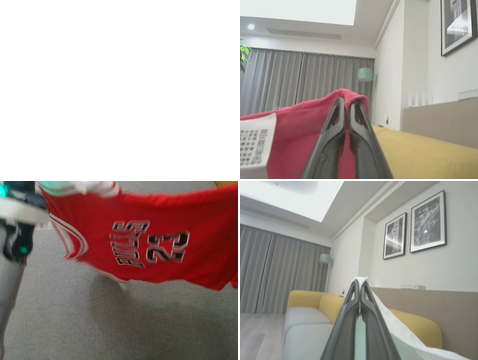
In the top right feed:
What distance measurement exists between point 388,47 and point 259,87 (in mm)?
2764

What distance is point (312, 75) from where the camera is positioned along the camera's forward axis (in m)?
3.848

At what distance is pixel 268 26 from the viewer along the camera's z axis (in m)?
3.489

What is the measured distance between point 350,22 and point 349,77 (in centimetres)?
120.1

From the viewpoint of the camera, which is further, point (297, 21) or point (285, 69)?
point (285, 69)

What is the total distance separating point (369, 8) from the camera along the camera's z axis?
2698mm

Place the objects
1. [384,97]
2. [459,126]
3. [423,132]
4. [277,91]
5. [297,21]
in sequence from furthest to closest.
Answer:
[277,91] > [297,21] > [384,97] > [423,132] > [459,126]

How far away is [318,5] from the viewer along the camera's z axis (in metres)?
2.756

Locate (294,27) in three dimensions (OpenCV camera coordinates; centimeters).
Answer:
(-127.3, -122.4, 345.4)

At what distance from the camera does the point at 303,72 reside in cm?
383.9

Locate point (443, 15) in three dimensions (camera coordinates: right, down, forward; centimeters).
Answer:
(75.7, -66.2, 165.5)

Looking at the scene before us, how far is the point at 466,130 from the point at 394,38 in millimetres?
1743

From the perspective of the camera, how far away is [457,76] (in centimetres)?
143.3

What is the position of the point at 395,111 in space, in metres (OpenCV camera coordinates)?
(0.404, 0.243, 2.068)

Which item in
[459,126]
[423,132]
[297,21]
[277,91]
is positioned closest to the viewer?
[459,126]

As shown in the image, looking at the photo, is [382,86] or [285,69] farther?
[285,69]

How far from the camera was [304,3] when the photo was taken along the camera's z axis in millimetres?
2741

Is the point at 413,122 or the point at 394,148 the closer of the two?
the point at 394,148

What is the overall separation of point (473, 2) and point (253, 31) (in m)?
3.968

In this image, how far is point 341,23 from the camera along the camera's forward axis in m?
3.178

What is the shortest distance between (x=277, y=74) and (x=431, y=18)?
3.139m

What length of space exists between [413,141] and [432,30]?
4.799 feet

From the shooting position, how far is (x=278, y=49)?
3813 millimetres
